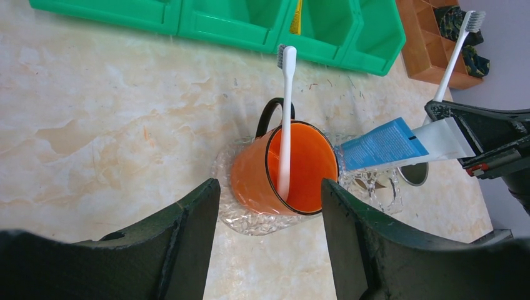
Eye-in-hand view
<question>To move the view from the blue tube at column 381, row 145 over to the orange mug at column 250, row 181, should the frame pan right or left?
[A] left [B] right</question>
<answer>A</answer>
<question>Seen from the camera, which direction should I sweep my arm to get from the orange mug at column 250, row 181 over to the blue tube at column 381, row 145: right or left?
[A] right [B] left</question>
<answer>A</answer>
